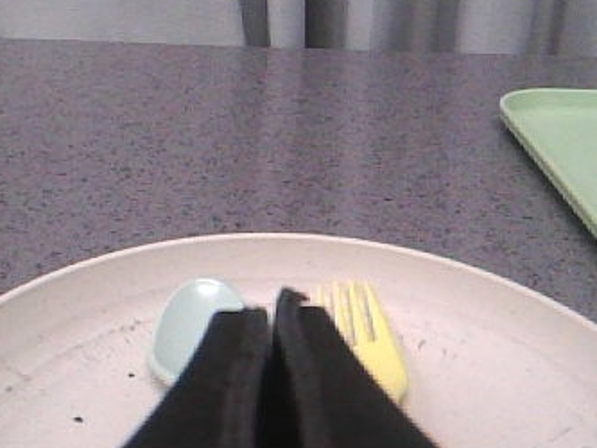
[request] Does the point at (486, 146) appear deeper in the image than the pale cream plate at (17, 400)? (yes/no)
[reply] yes
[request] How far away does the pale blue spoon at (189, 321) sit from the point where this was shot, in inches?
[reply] 10.8 inches
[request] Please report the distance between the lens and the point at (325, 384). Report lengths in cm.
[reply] 9.7 centimetres
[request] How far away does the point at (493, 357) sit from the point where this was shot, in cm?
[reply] 27.3 centimetres
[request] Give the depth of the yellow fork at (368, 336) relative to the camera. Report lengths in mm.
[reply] 273 millimetres
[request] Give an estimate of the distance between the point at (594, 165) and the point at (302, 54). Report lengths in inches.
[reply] 9.9 inches
